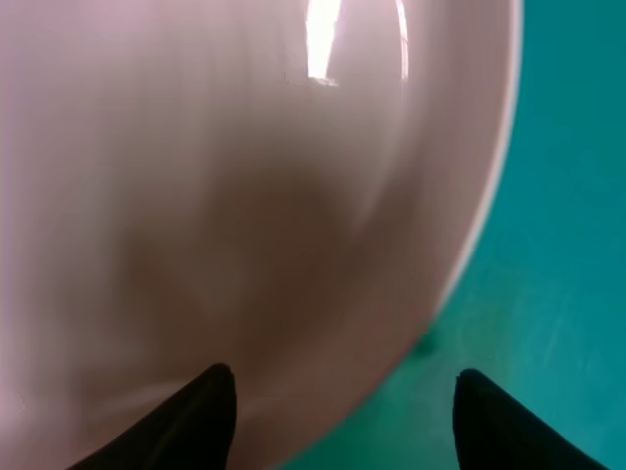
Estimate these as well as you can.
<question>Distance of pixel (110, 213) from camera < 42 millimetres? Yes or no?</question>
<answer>No</answer>
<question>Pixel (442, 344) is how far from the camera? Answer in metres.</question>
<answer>~0.111 metres</answer>
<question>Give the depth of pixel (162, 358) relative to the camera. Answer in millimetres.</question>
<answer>~112 millimetres</answer>
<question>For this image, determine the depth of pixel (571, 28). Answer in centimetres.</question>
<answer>~9.2 centimetres</answer>
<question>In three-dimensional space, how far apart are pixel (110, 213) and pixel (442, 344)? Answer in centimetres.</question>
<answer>~8.9 centimetres</answer>
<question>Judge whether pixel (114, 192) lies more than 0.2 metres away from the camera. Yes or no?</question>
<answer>No</answer>
